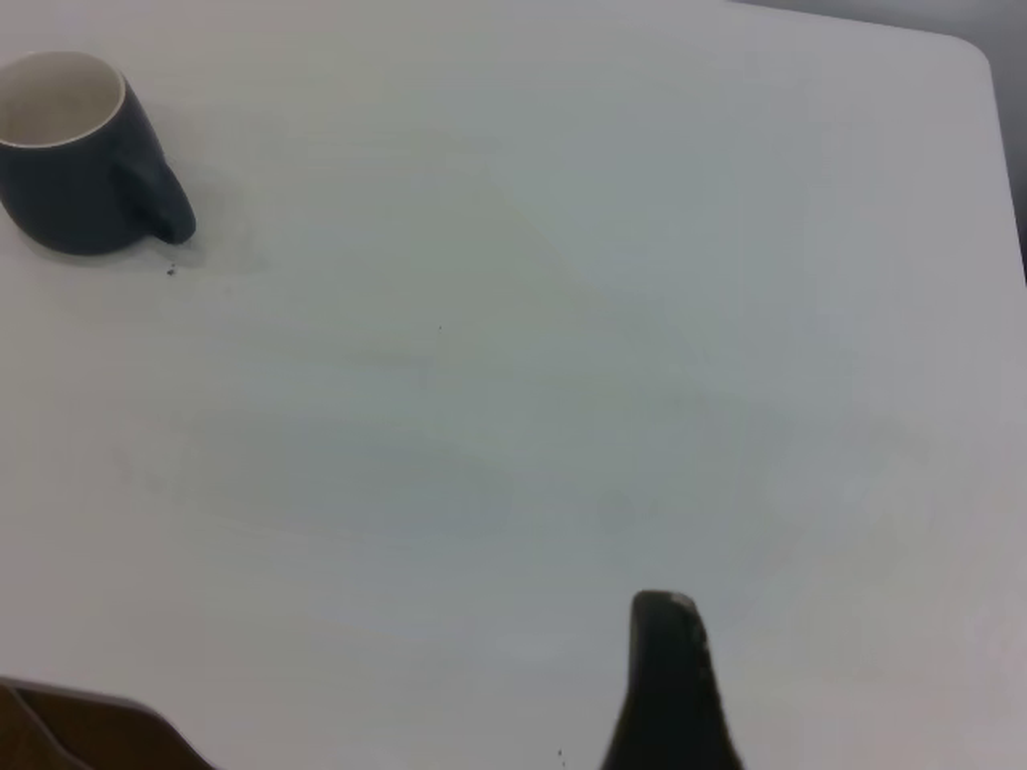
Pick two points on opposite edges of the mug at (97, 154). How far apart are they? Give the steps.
Real size ≈ 10.9 cm
Edges: (97, 58), (97, 254)
Apparent size = 254 - 58 = 196 px
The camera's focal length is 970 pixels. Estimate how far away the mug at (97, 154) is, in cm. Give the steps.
Depth = focal length · real size / apparent size = 970 · 10.9 / 196 = 53.9 cm
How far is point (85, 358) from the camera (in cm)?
54.5
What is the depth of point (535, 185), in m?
0.63
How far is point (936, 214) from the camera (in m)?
0.64
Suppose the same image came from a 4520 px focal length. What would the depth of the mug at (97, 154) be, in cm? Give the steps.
Depth = focal length · real size / apparent size = 4520 · 10.9 / 196 = 251.4 cm
